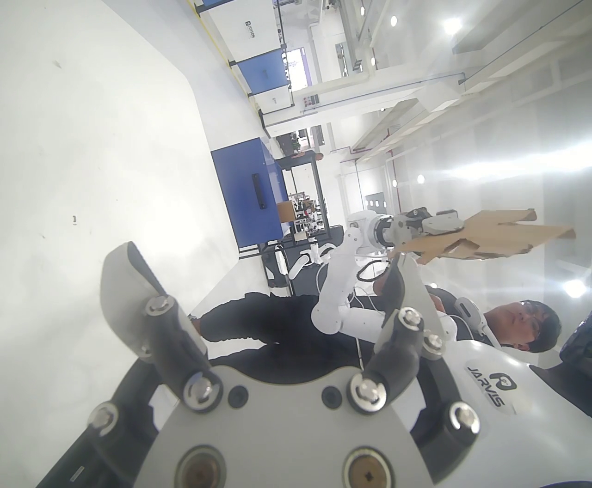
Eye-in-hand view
Of the pair the point at (373, 24) and the point at (67, 292), the one farther out is the point at (373, 24).
The z-distance from the camera to the point at (442, 147) is 529.5 centimetres.
The distance from the point at (67, 292) to the point at (280, 265) is 344.1 centimetres.
In camera coordinates, the point at (446, 228) has a depth of 32.2 centimetres.
